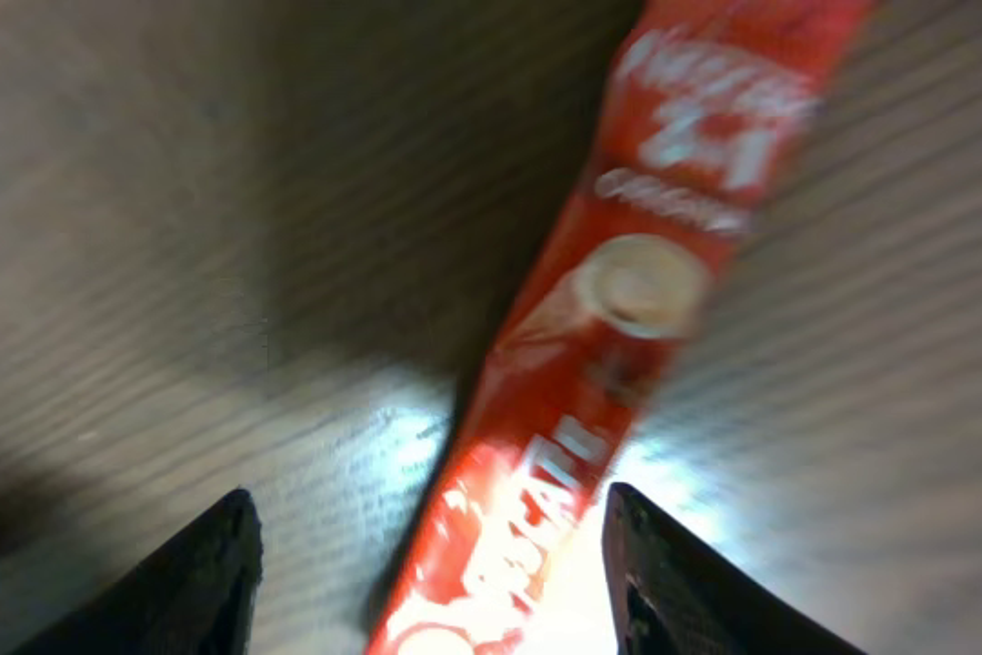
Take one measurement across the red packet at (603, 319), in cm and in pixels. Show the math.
Actual size ≈ 2.7 cm
Edges: (528, 278), (670, 356)
Size in the image = √((670 - 528)² + (356 - 278)²) = 162 px
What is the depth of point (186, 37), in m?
0.108
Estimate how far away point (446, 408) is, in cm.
11.9
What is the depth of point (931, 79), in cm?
9.5
